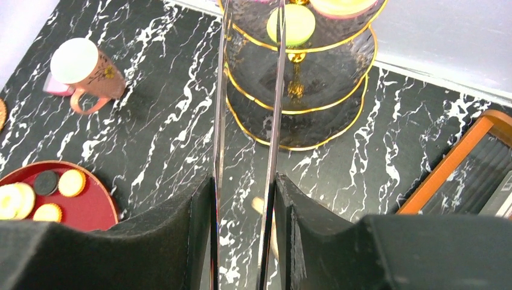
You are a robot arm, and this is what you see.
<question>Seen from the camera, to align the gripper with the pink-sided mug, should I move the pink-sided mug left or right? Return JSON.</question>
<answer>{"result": "right"}</answer>
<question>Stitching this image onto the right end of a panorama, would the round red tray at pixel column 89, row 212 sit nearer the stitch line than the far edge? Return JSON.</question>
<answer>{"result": "yes"}</answer>
